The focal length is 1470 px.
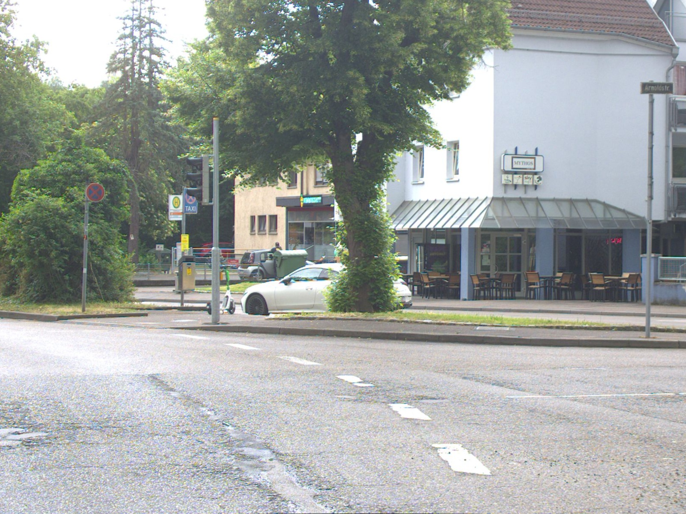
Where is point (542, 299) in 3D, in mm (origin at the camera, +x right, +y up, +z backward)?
(6264, -1327, -46072)

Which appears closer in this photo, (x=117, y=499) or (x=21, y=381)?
(x=117, y=499)

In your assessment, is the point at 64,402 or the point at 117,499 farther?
the point at 64,402

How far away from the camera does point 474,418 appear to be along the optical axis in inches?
517

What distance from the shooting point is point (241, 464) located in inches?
403

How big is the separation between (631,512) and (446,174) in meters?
43.4

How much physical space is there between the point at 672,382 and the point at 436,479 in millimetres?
8400

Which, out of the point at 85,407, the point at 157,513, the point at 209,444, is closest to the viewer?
the point at 157,513

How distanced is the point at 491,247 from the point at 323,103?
24115 millimetres

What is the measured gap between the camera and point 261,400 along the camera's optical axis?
1449 centimetres

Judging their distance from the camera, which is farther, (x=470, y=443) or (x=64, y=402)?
(x=64, y=402)

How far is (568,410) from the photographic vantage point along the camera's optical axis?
14004mm

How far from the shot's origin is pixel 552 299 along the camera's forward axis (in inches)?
1810

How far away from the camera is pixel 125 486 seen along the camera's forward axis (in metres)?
9.32

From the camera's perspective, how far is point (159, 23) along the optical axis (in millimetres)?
74929

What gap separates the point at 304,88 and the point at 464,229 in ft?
88.6

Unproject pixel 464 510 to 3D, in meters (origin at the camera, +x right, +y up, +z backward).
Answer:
(0.70, -1.45, -8.44)

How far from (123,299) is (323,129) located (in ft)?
31.3

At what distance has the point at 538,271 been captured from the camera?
52051 mm

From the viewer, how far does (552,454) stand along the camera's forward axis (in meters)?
11.0

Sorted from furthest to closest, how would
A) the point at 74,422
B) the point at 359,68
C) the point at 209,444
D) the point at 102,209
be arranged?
the point at 102,209 > the point at 359,68 > the point at 74,422 > the point at 209,444

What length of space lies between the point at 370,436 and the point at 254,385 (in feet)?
14.5

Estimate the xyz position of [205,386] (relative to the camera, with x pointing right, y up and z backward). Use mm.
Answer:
(-1489, -1384, -15878)
